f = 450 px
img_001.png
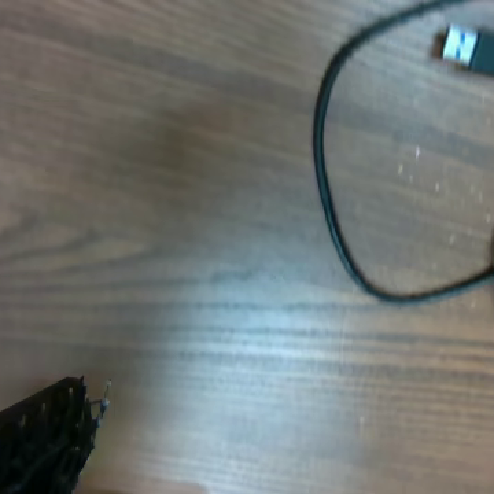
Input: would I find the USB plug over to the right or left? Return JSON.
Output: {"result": "right"}
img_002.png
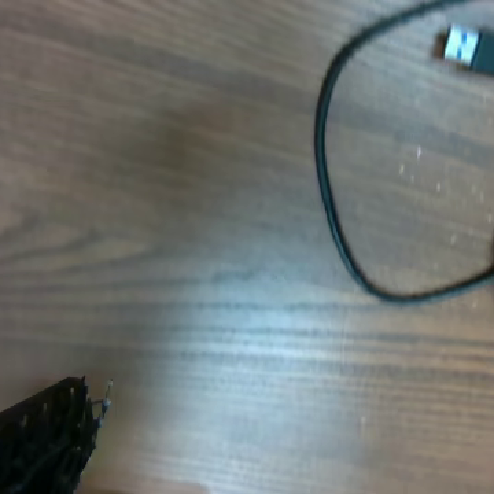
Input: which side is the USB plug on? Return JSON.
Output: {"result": "right"}
